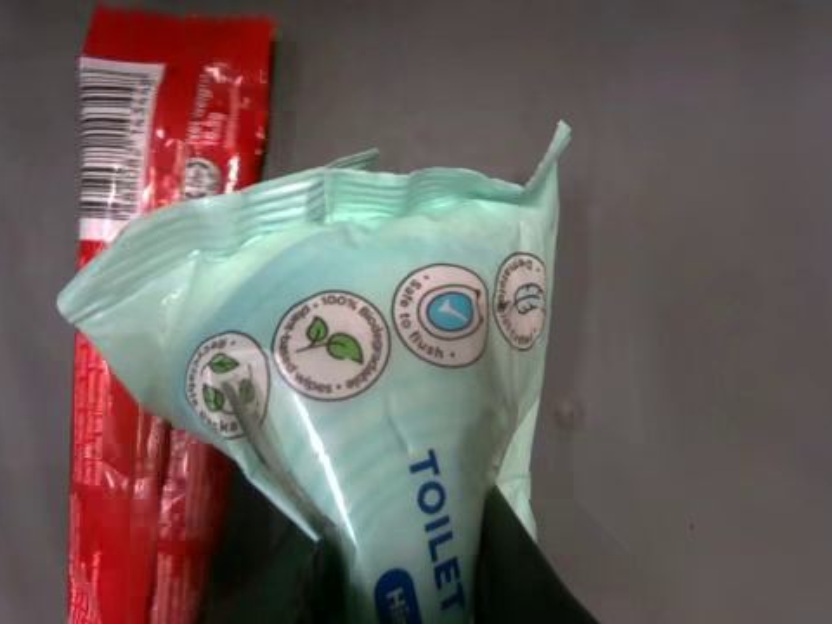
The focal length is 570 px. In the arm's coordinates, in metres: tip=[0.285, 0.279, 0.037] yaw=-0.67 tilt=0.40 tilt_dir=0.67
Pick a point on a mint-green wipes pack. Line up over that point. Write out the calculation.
Mint-green wipes pack: at (371, 382)
Spot straight below the gripper: (403, 511)
Gap right in the picture ≈ -0.006 m
Gap up in the picture ≈ 0.024 m
Picture right, in the arm's axes = (cos(yaw), sin(yaw)) = (cos(-0.67), sin(-0.67)) = (0.784, -0.621)
Picture up, in the arm's axes = (-sin(yaw), cos(yaw)) = (0.621, 0.784)
Move = gap right × picture right + gap up × picture up = -0.006 × (0.784, -0.621) + 0.024 × (0.621, 0.784) = (0.010, 0.023) m
New position = tip + move = (0.285, 0.279) + (0.010, 0.023) = (0.295, 0.302) m
Length of the move = √(0.010² + 0.023²) = 0.025 m
Lined up already (within 0.02 m)? 0.025 ≥ 0.02, so no
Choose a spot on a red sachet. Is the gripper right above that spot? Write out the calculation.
Red sachet: at (113, 444)
Spot straight below the gripper: (403, 511)
Gap right in the picture ≈ -0.055 m
Gap up in the picture ≈ 0.006 m
Picture right, in the arm's axes = (cos(yaw), sin(yaw)) = (cos(-0.67), sin(-0.67)) = (0.784, -0.621)
Picture up, in the arm's axes = (-sin(yaw), cos(yaw)) = (0.621, 0.784)
Move = gap right × picture right + gap up × picture up = -0.055 × (0.784, -0.621) + 0.006 × (0.621, 0.784) = (-0.039, 0.039) m
New position = tip + move = (0.285, 0.279) + (-0.039, 0.039) = (0.246, 0.318) m
Length of the move = √((-0.039)² + 0.039²) = 0.055 m
Lined up (within 0.02 m)? 0.055 ≥ 0.02, so no
